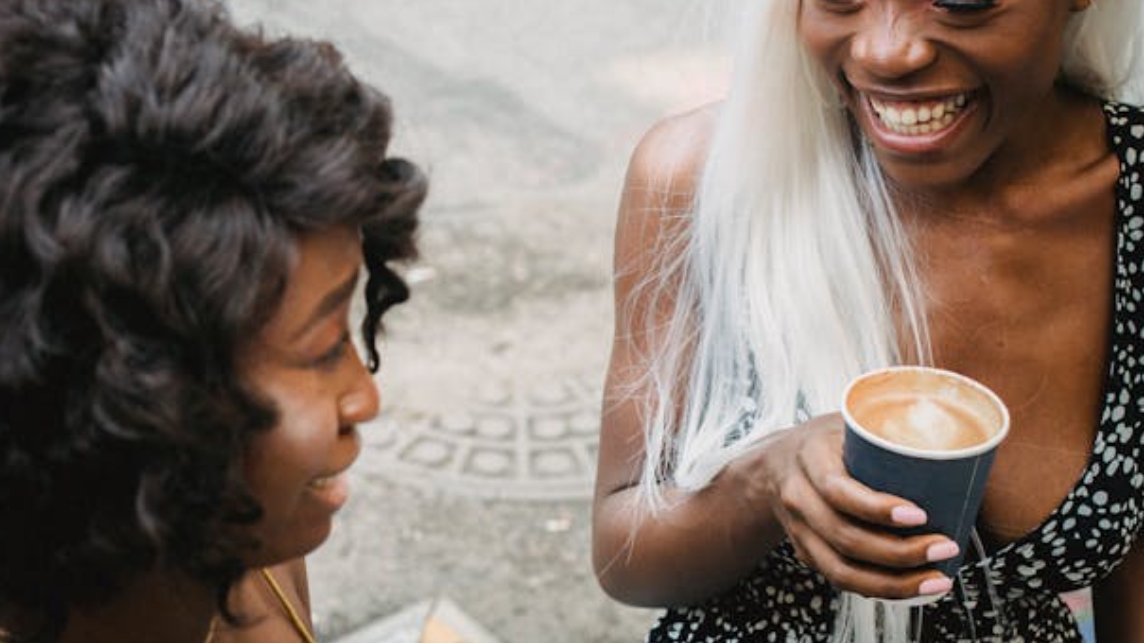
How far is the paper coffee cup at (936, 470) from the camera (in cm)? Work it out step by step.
Opposite edges: (945, 369), (945, 574)
True size: about 25.1 cm
Size in pixels = 574 - 369 = 205 px
Focal length: about 1420 px
Distance = focal length * true size / size in pixels = 1420 * 25.1 / 205 = 173.9 cm
